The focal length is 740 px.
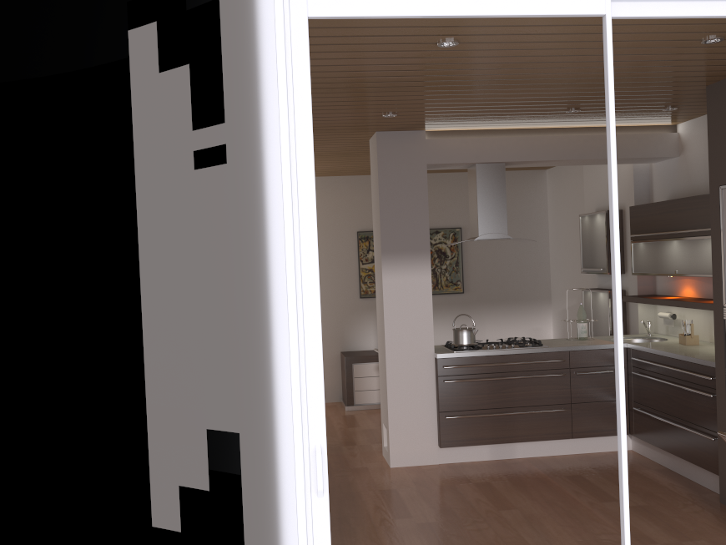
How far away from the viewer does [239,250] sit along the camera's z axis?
93.8 inches

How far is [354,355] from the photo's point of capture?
8.45 meters

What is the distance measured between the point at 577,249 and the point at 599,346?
8.14 feet

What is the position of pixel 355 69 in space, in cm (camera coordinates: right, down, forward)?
(-4, -109, 398)

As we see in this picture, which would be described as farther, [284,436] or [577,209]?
[577,209]

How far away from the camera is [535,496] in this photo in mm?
5126

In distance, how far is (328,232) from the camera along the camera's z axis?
8.82 metres

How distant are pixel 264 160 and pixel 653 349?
4274mm

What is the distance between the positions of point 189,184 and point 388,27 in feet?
4.60

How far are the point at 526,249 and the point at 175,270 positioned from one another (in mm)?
7268

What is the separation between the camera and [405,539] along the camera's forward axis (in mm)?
4413

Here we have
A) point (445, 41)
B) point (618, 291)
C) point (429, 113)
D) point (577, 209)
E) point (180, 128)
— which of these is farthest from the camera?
point (577, 209)

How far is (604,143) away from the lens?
616 centimetres

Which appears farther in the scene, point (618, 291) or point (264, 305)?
point (618, 291)

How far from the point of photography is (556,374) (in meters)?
6.02

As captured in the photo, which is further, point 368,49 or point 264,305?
point 368,49

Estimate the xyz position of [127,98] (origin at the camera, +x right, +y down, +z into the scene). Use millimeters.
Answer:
(-748, -551, 2334)

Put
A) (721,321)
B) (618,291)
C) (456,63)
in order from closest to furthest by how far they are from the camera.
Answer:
(618,291) < (456,63) < (721,321)

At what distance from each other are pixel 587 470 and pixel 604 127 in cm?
278

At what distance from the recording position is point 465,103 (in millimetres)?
5011

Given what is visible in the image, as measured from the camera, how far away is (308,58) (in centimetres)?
244

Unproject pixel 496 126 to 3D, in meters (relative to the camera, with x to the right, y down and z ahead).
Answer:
(1.07, -1.17, 5.94)

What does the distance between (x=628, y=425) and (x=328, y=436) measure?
272 cm
